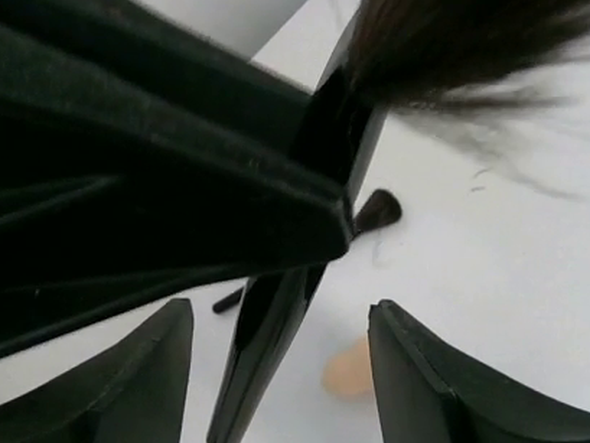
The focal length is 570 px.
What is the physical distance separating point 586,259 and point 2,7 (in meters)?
0.408

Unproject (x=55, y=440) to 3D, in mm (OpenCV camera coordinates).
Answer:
(-27, 25, 62)

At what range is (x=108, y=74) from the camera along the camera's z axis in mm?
85

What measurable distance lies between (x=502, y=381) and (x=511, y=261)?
0.355 meters

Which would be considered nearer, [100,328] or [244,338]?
[244,338]

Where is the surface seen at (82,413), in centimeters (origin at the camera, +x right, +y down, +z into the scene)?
(-2.9, 2.6, 7.6)

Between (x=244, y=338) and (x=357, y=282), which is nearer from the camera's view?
(x=244, y=338)

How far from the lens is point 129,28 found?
0.087 meters

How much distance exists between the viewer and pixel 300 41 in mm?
682

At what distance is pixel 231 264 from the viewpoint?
9.8 cm

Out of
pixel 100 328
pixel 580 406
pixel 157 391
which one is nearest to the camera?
pixel 157 391

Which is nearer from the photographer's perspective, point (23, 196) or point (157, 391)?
point (23, 196)

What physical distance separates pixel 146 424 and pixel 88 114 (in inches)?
2.15

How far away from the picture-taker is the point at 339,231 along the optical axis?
9.4 centimetres

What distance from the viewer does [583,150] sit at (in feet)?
1.458

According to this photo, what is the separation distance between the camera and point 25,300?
0.100m

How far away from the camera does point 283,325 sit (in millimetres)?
118

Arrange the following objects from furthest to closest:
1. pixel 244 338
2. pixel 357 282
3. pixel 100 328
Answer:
1. pixel 100 328
2. pixel 357 282
3. pixel 244 338

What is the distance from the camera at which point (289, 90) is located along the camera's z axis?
0.097 metres

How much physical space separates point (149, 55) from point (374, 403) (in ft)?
1.208

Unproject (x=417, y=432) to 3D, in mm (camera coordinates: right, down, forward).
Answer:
(21, 36, 96)

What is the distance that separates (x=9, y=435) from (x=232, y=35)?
0.793 m

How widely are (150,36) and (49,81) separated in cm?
2.0
